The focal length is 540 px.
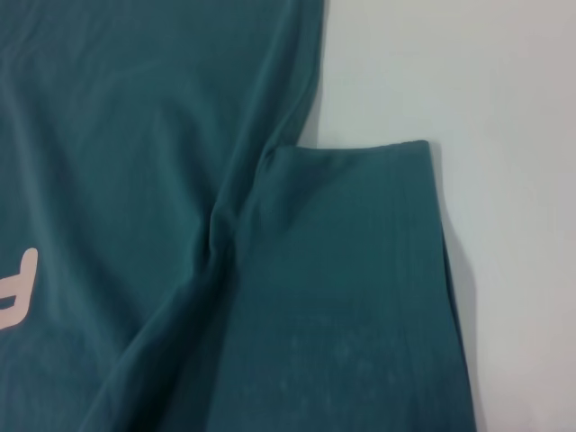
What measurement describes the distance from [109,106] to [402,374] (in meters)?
0.249

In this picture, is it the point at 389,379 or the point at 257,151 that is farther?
the point at 257,151

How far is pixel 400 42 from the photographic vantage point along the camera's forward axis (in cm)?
29.3

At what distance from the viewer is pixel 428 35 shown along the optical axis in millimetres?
288

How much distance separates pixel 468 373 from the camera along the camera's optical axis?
214mm

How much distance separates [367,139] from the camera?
0.904ft

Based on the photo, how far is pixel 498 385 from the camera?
209 millimetres

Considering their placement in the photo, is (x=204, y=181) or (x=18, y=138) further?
(x=18, y=138)

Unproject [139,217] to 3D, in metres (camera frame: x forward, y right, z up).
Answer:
(0.306, -0.086, 0.000)

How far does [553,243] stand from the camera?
0.223 m

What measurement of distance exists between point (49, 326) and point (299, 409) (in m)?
0.151

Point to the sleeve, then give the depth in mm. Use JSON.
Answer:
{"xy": [359, 270], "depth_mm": 246}

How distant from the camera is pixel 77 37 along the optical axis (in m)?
0.394

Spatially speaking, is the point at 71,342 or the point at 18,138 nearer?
the point at 71,342

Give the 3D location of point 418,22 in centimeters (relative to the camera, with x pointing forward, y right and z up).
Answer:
(29.4, 6.7, 10.5)

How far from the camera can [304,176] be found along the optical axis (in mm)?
273

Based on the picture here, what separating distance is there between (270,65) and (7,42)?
238mm

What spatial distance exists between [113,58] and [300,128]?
159 mm
